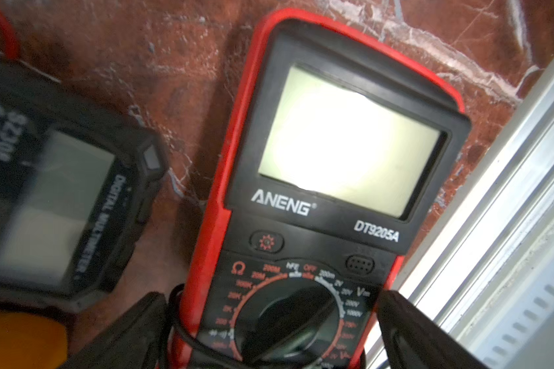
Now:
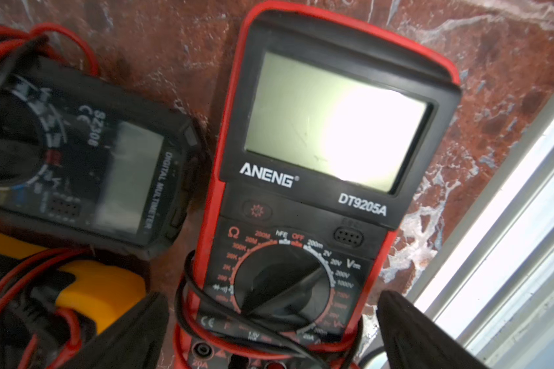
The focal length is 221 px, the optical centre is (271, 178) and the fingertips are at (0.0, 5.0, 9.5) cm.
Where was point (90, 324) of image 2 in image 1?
out of view
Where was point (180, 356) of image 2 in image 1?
out of view
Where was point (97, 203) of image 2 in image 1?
out of view
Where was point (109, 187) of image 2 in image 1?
[22, 218]
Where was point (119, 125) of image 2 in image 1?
[47, 135]
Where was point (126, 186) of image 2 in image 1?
[49, 217]
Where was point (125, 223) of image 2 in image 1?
[45, 266]
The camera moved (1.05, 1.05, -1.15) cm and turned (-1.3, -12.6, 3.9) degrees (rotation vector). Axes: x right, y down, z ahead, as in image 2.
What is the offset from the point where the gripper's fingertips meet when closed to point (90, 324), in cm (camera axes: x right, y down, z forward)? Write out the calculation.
Match in image 1: out of view, so can't triangulate
Depth by eye ≈ 10.4 cm
Right of the camera ≈ -8.6 cm
Down from the camera ≈ 6.5 cm
Offset = (right, down, depth) - fingertips = (-8.6, 6.5, 10.4) - (0.0, 5.0, 9.5) = (-8.6, 1.5, 0.9) cm
Would the fingertips close on that exact spot? no
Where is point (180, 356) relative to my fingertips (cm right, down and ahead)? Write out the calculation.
Match in image 1: out of view, so can't triangulate
Depth by eye ≈ 11.1 cm
Right of the camera ≈ -4.6 cm
Down from the camera ≈ 8.4 cm
Offset = (right, down, depth) - fingertips = (-4.6, 8.4, 11.1) - (0.0, 5.0, 9.5) = (-4.6, 3.4, 1.6) cm
Would the fingertips close on that exact spot? no
